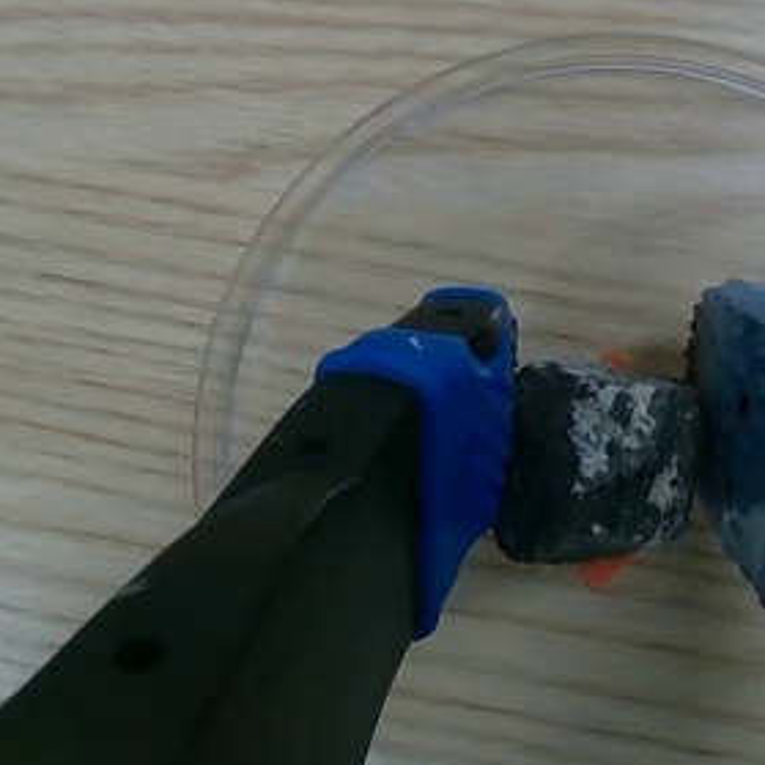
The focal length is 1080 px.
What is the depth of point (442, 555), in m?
0.123
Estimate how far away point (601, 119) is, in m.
0.129
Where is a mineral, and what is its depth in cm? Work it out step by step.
Position in the image: (590, 464)
Edges: (511, 460), (691, 475)
Span in the image = √((691 − 511)² + (475 − 460)²) = 181 px
Actual span ≈ 2.2 cm
Distance = focal length × actual span / span in the image = 1080 × 2.2 / 181 = 13.1 cm
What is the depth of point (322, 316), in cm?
13.0
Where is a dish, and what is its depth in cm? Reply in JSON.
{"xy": [289, 256], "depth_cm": 13.1}
